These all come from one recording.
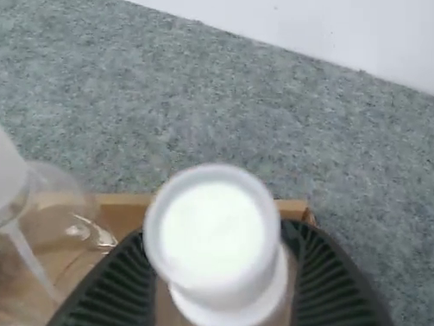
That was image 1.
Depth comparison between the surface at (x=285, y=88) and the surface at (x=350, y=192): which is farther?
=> Looks like the surface at (x=285, y=88).
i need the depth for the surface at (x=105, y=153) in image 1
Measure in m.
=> Around 0.227m.
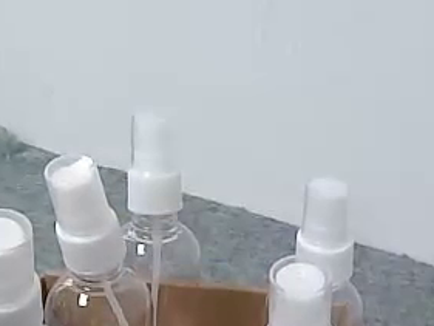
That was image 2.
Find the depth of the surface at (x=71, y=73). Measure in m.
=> 0.544m.
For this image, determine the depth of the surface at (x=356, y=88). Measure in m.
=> About 0.446m from the camera.
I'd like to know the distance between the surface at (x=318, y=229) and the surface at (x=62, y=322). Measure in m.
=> They're about 0.103m apart.
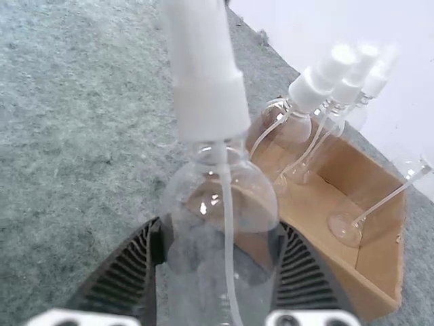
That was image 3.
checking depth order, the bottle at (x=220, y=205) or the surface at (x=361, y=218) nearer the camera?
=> the bottle at (x=220, y=205)
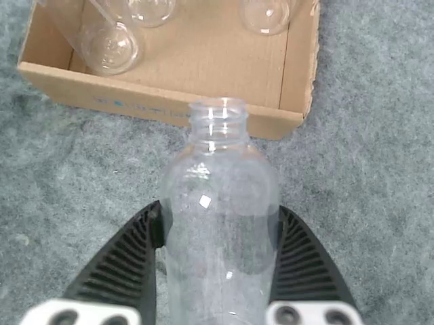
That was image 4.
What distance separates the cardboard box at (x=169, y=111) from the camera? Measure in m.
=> That's 0.186m.
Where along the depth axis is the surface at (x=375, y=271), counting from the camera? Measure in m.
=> I'd estimate 0.219m.
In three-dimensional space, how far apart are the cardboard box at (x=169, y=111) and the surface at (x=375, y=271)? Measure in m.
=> Looks like 0.181m.
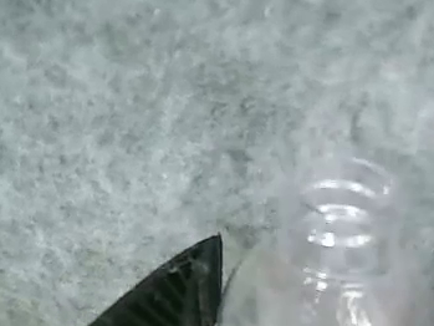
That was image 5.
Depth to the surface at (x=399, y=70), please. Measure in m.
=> Estimated at 0.102m.
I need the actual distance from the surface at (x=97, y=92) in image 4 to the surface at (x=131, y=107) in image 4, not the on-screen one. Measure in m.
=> ~0.023m
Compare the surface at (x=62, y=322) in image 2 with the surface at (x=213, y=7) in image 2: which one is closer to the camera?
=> I'd say the surface at (x=62, y=322) in image 2.
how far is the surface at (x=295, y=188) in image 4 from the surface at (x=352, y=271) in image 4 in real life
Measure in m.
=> 0.070m or so.
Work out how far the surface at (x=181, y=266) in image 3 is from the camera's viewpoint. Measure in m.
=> I'd estimate 0.118m.
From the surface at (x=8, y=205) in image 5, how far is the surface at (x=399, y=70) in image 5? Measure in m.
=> 0.098m or so.
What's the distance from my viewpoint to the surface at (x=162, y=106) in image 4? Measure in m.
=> It's 0.179m away.
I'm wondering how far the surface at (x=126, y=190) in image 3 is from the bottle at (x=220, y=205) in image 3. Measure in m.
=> About 0.140m, straight-line.
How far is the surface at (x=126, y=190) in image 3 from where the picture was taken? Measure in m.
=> 0.229m, roughly.
